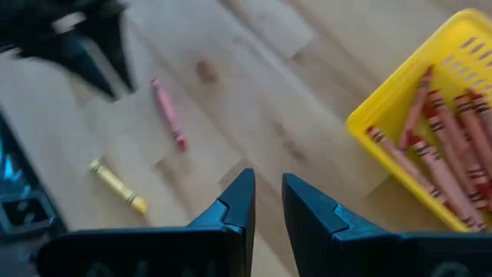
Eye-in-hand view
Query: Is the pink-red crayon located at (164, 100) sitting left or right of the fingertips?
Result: Left.
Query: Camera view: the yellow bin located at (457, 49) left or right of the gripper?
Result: Right.
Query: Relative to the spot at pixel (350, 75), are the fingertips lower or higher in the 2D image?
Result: Lower.
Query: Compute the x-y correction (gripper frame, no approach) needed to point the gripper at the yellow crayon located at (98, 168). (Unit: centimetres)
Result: Left by 19.5 centimetres, down by 8.2 centimetres.
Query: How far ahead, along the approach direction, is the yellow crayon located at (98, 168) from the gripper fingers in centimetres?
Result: 16.9 centimetres.
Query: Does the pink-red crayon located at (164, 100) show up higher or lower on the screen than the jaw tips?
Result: Higher.
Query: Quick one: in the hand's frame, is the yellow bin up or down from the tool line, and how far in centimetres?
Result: Up by 5.3 centimetres.
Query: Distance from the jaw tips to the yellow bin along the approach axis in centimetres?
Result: 10.4 centimetres.
